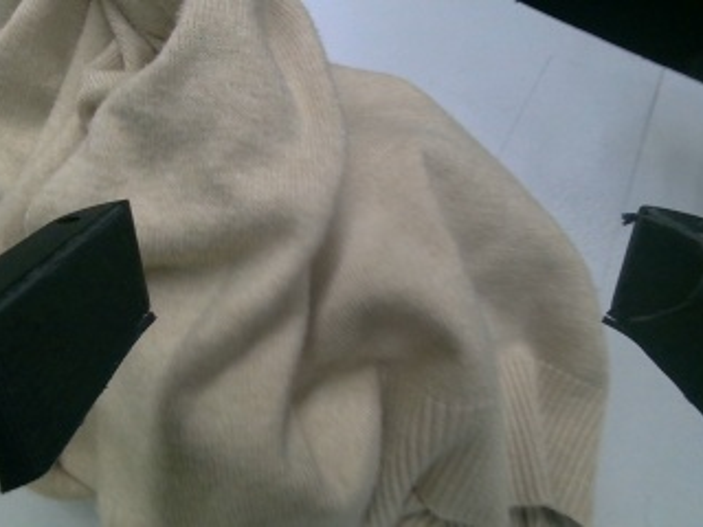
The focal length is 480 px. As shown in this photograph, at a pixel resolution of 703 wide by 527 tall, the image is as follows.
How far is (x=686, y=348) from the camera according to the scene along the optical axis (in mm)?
74

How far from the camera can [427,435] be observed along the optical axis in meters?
0.16

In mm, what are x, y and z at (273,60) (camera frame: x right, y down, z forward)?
(-21, -56, 130)

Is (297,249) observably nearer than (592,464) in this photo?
Yes

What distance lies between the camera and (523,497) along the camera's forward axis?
20.2cm

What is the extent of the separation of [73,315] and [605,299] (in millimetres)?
292

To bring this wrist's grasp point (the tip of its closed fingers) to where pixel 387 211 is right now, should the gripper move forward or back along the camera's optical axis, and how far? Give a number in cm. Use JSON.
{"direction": "forward", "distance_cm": 5.1}

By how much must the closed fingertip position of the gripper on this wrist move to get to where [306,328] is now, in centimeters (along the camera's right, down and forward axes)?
(-1.7, 2.3, 3.1)

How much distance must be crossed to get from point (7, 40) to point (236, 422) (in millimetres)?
165

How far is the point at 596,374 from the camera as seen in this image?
0.725 ft

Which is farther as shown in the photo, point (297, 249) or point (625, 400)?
point (625, 400)

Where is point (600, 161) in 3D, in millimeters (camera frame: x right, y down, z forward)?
(183, -75, 351)

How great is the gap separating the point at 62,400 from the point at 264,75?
0.303 feet

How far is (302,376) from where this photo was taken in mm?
152

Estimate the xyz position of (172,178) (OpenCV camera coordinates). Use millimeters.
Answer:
(-47, -22, 125)

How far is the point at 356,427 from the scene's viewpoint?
0.15 m

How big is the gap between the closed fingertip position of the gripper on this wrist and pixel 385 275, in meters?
0.04

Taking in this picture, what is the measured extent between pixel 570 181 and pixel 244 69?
0.28 meters

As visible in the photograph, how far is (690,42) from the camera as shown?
2.948 ft

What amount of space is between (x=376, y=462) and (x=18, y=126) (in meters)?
0.18

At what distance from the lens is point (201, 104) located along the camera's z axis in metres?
0.12

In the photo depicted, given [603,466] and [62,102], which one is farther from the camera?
[603,466]

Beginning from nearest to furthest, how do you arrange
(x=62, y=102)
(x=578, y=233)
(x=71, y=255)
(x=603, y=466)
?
1. (x=71, y=255)
2. (x=62, y=102)
3. (x=603, y=466)
4. (x=578, y=233)

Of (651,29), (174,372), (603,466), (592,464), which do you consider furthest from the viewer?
(651,29)

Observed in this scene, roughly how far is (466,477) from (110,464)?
0.12 meters

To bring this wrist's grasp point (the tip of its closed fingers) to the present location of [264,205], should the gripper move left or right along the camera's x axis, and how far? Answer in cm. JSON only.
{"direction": "left", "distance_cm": 2.6}

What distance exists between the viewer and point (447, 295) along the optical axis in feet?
0.49
